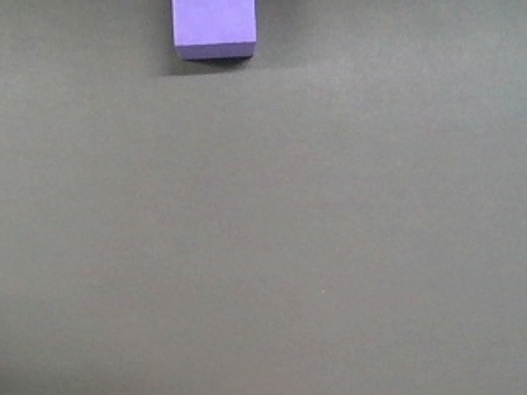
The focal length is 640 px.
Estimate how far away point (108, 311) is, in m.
0.571
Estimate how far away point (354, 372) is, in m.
0.574
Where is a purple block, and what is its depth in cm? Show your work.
Pixel: (213, 12)
Edge pixels: (172, 11), (253, 7)
Span in pixels = √((253 − 172)² + (11 − 7)²) = 81 px
True span ≈ 6.0 cm
Depth = focal length × true span ÷ span in pixels = 640 × 6.0 ÷ 81 = 47.4 cm
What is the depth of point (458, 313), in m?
0.563
